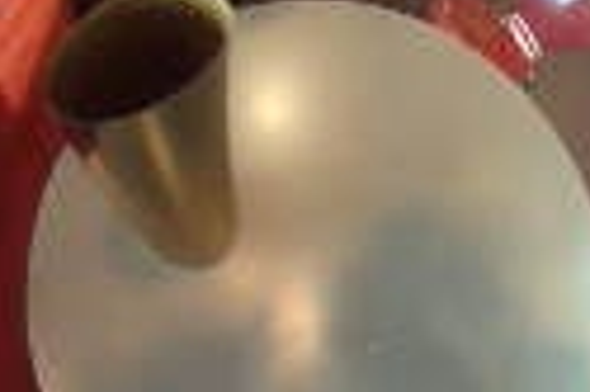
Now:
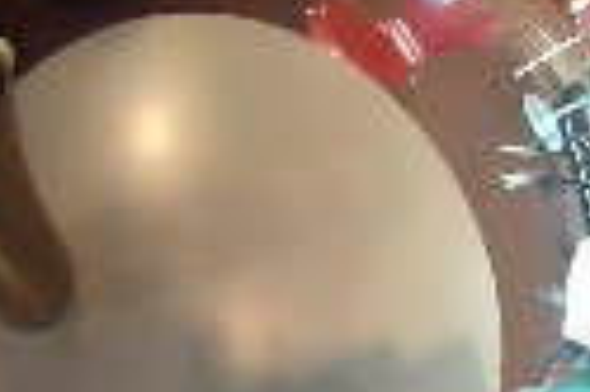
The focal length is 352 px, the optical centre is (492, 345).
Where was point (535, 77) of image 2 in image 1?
out of view
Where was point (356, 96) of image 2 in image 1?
[492, 89]
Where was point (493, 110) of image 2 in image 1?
out of view
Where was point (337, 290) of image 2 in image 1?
[472, 264]
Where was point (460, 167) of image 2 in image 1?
[579, 160]
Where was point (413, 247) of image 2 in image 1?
[539, 233]
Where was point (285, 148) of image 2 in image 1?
[431, 132]
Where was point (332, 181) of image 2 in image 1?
[472, 166]
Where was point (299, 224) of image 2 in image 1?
[443, 201]
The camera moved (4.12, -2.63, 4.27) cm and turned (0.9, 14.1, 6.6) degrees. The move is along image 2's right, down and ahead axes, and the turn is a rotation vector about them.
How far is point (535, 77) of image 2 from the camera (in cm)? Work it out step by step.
Same point in image 1: out of view, so can't triangulate
Estimated depth ≈ 313.5 cm
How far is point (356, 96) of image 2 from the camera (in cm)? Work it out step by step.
Same point in image 1: (492, 89)
Lens distortion: too large to triangulate
Estimated depth ≈ 49.7 cm
